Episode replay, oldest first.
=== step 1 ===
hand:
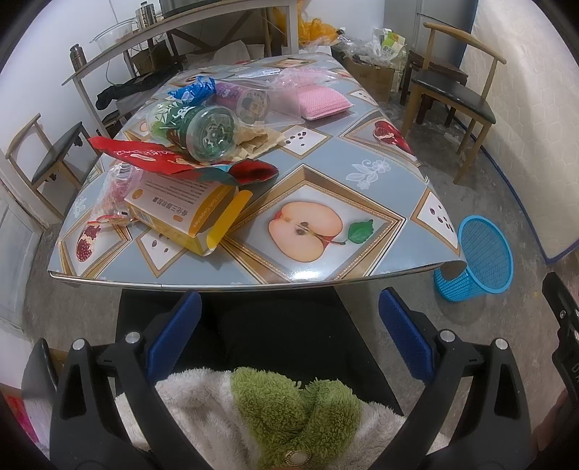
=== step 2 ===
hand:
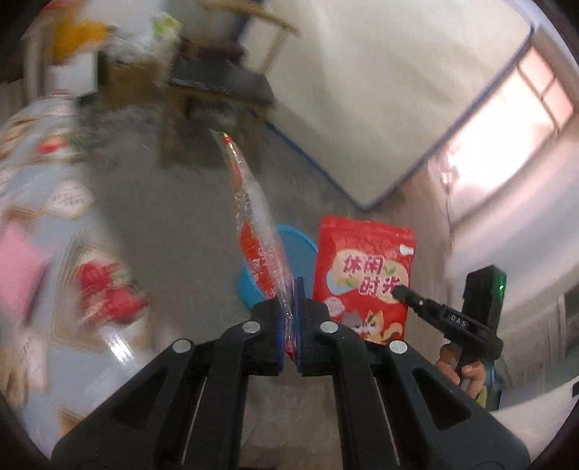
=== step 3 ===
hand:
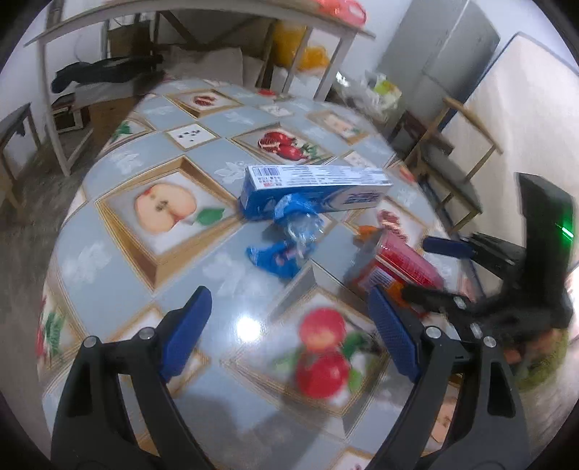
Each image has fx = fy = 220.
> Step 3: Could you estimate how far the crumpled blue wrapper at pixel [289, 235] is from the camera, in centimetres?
19.3 centimetres.
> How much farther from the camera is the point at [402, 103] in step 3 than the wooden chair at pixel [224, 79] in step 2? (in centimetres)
68.0 centimetres.
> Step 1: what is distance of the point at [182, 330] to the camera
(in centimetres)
8.2 centimetres.
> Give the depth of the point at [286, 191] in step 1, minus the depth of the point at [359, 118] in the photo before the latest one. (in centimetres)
-82.7 centimetres.
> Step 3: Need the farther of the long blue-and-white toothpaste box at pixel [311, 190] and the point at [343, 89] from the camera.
The point at [343, 89].
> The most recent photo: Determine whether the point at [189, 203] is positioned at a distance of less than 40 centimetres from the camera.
Yes.
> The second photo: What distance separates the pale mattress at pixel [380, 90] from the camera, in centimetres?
92.7 centimetres.
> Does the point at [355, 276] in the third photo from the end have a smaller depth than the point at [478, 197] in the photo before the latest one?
Yes.
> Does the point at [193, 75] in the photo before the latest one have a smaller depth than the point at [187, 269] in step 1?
No.
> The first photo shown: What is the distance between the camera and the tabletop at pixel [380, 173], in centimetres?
23.6 centimetres.
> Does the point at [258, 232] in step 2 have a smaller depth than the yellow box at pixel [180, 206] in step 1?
Yes.
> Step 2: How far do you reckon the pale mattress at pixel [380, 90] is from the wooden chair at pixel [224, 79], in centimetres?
78.1 centimetres.
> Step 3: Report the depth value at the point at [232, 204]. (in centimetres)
23.5 centimetres.
